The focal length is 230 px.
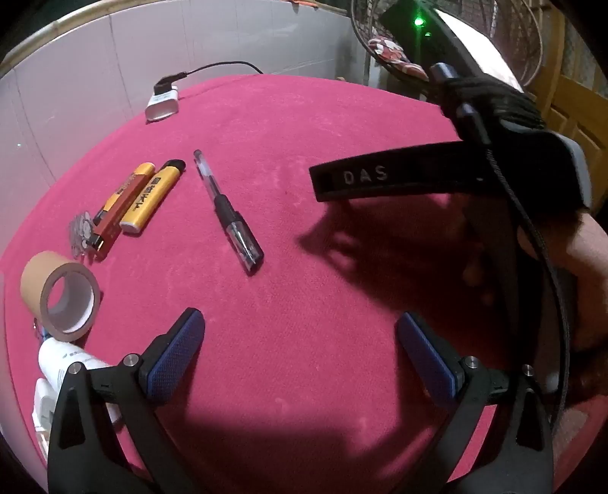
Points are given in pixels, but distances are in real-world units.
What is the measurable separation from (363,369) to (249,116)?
0.943 ft

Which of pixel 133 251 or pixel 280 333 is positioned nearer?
pixel 280 333

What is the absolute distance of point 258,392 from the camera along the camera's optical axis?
93 millimetres

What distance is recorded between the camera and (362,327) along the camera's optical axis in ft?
0.367

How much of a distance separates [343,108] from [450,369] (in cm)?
31.1

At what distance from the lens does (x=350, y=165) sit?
9.4cm

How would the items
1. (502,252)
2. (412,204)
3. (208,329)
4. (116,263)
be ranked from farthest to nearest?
(412,204)
(116,263)
(208,329)
(502,252)

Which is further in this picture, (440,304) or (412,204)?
(412,204)

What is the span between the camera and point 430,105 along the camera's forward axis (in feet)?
0.992

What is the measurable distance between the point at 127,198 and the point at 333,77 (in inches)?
51.59

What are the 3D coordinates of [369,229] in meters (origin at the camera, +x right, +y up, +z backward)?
(0.045, 0.013, -0.149)

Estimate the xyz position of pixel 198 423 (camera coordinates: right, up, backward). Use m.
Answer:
(-0.048, -0.082, -0.081)

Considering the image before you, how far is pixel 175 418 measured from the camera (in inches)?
3.15

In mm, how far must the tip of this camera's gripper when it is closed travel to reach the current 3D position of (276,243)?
42

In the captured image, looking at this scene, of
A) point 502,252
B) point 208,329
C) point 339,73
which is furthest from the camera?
point 339,73

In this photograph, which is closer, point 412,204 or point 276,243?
point 276,243

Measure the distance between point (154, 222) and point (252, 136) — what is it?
0.441 feet

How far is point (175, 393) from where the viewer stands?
3.46 inches

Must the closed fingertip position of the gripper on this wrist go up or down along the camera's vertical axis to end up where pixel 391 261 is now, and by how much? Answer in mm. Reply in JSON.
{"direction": "up", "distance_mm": 27}

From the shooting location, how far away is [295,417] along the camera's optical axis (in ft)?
0.281

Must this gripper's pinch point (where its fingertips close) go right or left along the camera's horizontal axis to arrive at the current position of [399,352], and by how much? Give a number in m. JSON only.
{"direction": "right", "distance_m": 0.050}

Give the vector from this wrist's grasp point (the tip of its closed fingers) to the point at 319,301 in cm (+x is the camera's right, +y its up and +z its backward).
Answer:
(1.0, 0.7, 1.0)

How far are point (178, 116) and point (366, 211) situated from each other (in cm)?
31.1

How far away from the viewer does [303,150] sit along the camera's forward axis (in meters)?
0.203

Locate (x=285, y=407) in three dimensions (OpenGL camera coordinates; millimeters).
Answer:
(-7, -72, -89)

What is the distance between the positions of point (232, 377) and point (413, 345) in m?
0.085

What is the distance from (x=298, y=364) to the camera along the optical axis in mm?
101
